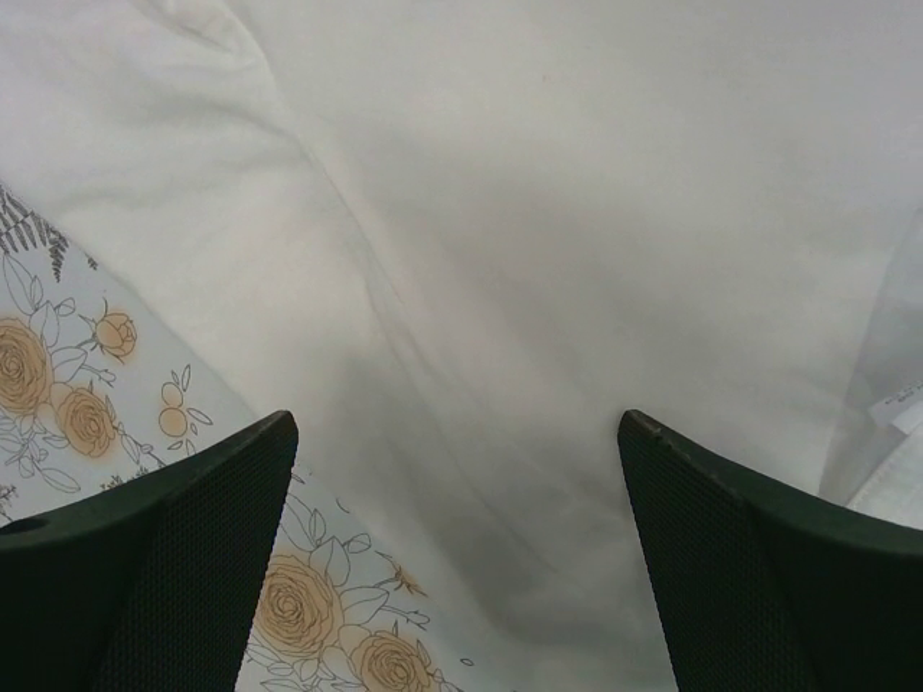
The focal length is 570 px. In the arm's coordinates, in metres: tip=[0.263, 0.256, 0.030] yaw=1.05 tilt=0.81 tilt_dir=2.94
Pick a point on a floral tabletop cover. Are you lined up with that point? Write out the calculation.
Floral tabletop cover: at (107, 400)
Going straight down, the gripper lands at: (474, 412)
Gap right in the picture ≈ -0.144 m
Gap up in the picture ≈ -0.005 m (as if seen from straight overhead; perspective puts the point's pixel above the landing spot)
Picture right, in the arm's axes = (cos(yaw), sin(yaw)) = (cos(1.05), sin(1.05)) = (0.498, 0.867)
Picture up, in the arm's axes = (-sin(yaw), cos(yaw)) = (-0.867, 0.498)
Move = gap right × picture right + gap up × picture up = -0.144 × (0.498, 0.867) + (-0.005) × (-0.867, 0.498) = (-0.067, -0.127) m
New position = tip + move = (0.263, 0.256) + (-0.067, -0.127) = (0.196, 0.129) m
Distance to move = √((-0.067)² + (-0.127)²) = 0.144 m
Lined up (within 0.02 m)? 0.144 ≥ 0.02, so no
